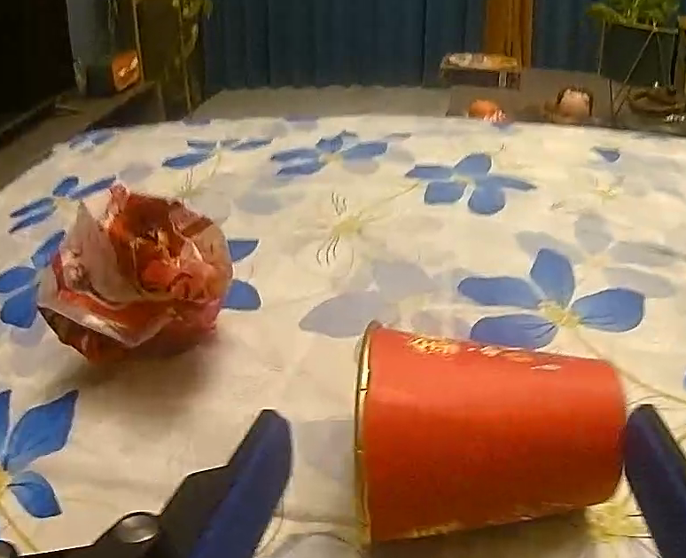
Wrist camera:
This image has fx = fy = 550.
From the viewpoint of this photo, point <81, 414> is 0.2 m away.
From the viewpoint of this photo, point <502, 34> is 2.8 m away.
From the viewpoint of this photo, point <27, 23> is 1.5 m away.
